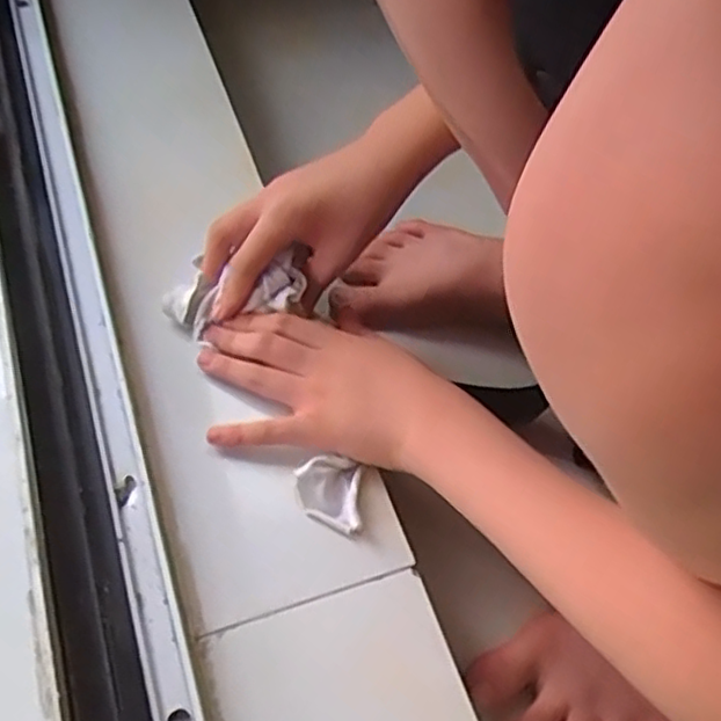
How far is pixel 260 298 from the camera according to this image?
0.445 metres

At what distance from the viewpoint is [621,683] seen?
15.99 inches

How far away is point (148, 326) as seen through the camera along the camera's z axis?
0.482 m

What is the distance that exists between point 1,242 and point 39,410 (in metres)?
0.117

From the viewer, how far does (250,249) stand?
435mm

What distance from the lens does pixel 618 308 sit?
134 millimetres

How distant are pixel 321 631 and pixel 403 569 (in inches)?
2.11

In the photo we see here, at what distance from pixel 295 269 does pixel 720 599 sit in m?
0.277

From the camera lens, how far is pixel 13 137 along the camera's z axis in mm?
512

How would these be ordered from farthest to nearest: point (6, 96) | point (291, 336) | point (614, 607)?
point (6, 96)
point (291, 336)
point (614, 607)

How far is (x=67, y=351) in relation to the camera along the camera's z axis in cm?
42.6

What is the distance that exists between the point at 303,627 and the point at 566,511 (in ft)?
0.458

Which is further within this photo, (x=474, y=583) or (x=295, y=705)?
(x=474, y=583)

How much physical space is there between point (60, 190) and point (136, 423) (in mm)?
186

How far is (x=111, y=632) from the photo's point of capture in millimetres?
341

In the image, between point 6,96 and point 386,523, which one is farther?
point 6,96

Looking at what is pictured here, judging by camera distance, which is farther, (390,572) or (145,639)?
(390,572)

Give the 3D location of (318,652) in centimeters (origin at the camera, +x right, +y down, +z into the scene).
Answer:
(-2.1, 14.2, 37.0)

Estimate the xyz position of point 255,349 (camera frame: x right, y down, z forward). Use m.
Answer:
(-0.059, -0.006, 0.431)

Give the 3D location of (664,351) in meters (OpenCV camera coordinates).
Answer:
(0.052, -0.001, 0.130)

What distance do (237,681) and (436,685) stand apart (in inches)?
3.84

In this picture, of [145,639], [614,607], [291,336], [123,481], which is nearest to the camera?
[614,607]

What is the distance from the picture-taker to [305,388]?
1.381ft
